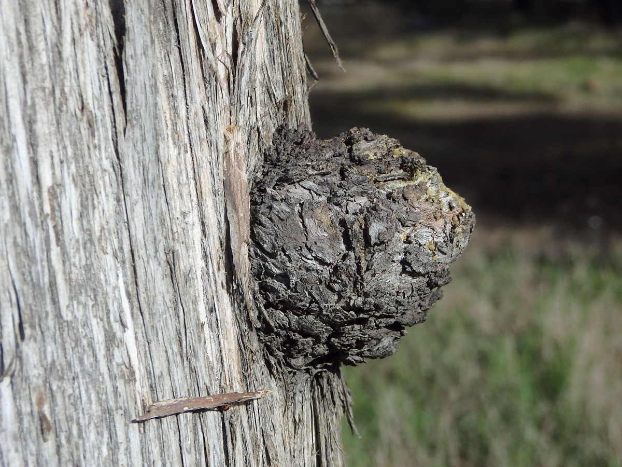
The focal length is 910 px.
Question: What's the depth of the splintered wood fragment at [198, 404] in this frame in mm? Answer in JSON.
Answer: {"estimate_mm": 363}

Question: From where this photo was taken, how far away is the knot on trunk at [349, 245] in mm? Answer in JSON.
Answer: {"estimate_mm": 374}

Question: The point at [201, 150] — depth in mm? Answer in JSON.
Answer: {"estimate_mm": 357}

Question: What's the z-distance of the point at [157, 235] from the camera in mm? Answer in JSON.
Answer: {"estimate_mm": 347}

